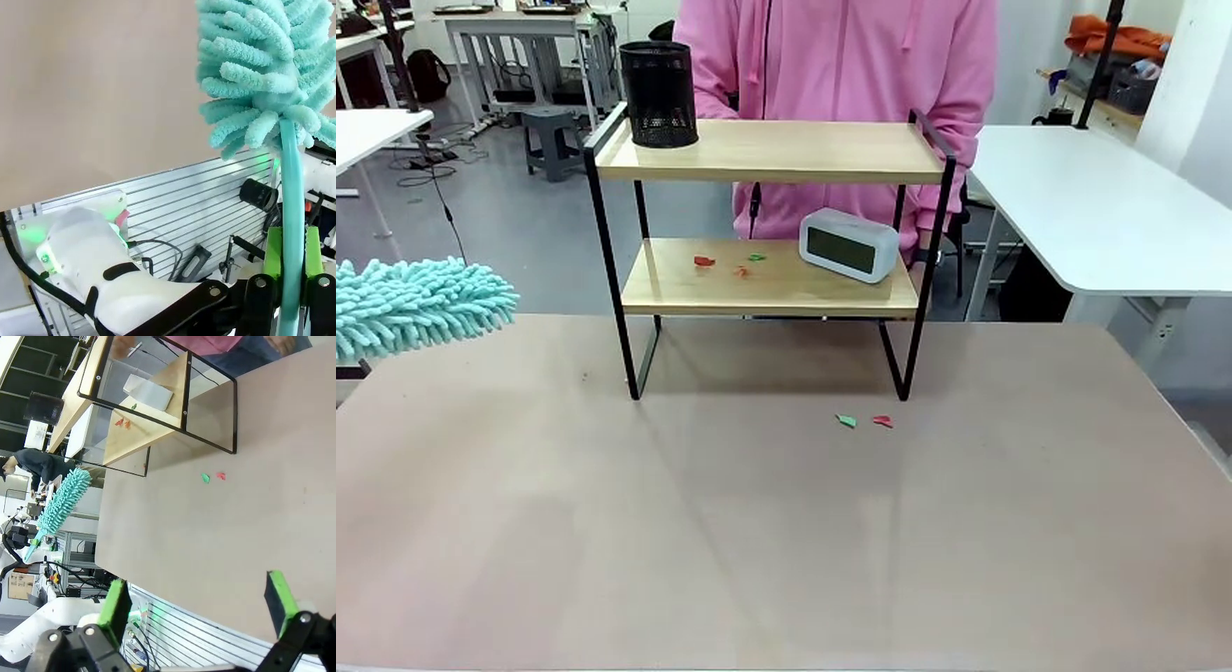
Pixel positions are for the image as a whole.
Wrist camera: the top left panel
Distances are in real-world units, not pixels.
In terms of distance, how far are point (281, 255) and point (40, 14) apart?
15.28 inches

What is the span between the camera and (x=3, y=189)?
1.170ft

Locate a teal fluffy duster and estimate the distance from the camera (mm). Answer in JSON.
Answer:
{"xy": [269, 54], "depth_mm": 130}

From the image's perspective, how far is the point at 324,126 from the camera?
0.133 metres

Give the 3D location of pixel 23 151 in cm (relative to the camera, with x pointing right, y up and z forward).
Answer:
(-20.9, 2.4, 37.5)

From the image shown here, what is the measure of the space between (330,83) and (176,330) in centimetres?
14.0

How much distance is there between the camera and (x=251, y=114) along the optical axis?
0.139 metres

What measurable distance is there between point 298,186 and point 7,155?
365 millimetres

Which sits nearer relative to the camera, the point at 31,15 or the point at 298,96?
the point at 298,96

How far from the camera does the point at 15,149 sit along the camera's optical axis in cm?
36.1

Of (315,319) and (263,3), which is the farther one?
(263,3)

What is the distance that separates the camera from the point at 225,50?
12.6 centimetres

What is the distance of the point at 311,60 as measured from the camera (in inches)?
5.10

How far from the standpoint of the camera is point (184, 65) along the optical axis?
54.2 cm

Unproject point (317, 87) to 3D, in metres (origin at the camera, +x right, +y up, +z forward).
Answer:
(0.079, 0.043, 0.132)

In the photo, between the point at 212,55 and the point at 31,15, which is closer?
the point at 212,55

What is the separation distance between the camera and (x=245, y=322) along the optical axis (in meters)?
0.081

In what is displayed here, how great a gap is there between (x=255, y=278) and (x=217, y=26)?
0.123 meters
